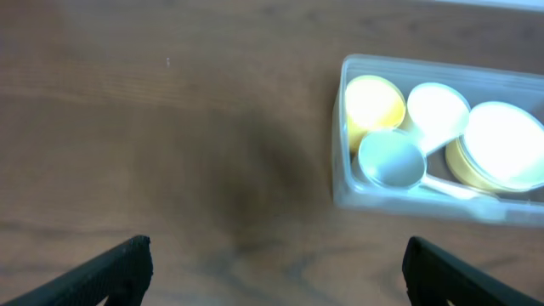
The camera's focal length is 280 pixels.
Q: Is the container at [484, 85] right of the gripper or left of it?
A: right
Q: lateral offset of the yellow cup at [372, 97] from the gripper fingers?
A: right by 0.128 meters
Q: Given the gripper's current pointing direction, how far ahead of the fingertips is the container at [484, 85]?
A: roughly 0.305 meters
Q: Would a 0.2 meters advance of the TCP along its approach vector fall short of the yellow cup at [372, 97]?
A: yes
